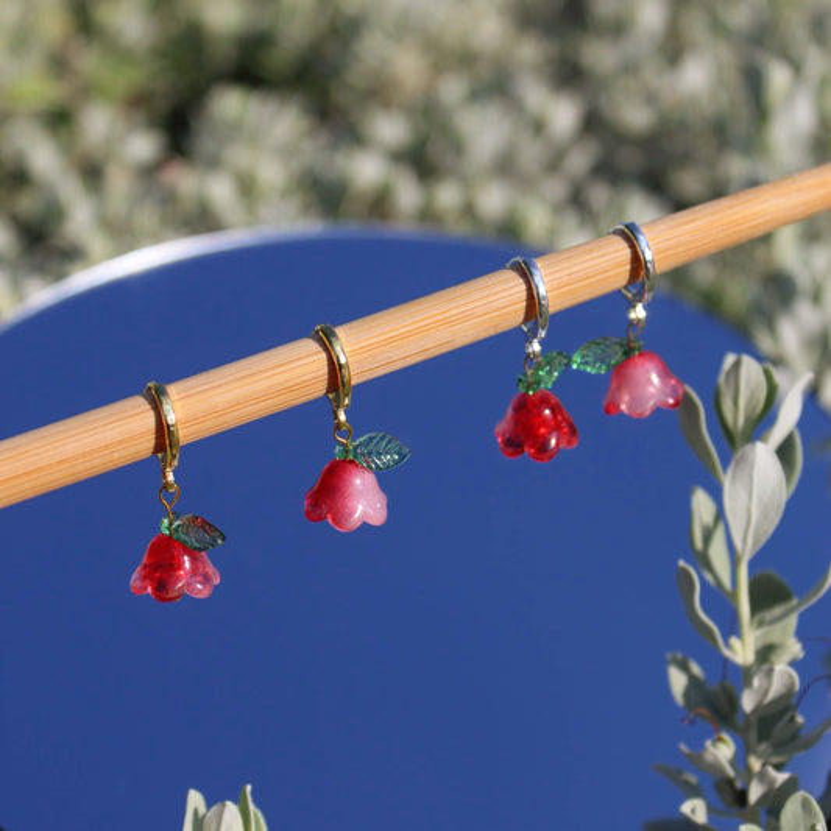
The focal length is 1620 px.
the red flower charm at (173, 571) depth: 23.5 centimeters
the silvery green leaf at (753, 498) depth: 24.0 centimeters
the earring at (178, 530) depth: 23.6 centimeters
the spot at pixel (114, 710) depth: 29.6 centimeters
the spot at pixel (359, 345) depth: 23.6 centimeters
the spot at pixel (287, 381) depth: 23.1 centimeters
